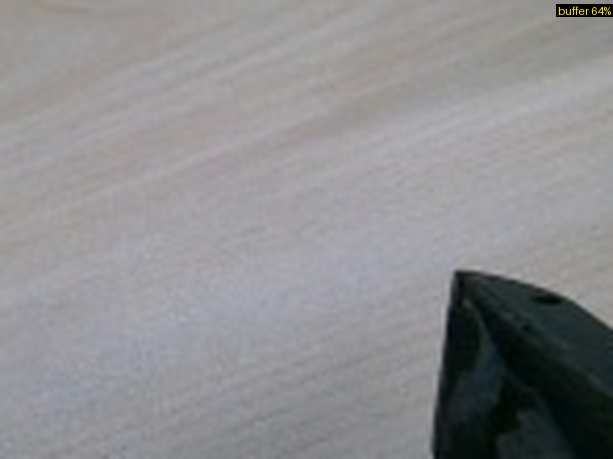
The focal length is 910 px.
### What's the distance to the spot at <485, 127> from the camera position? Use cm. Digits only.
17.1

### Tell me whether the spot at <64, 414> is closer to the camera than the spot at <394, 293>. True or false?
True

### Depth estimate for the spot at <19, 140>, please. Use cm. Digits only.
15.6

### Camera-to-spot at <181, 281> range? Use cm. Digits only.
14.4

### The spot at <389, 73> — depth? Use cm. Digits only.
17.6

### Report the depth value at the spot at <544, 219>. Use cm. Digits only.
16.1

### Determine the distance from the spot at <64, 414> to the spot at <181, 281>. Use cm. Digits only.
2.9

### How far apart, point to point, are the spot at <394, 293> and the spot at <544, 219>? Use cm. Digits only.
3.0

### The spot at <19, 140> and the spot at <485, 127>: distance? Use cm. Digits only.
8.3

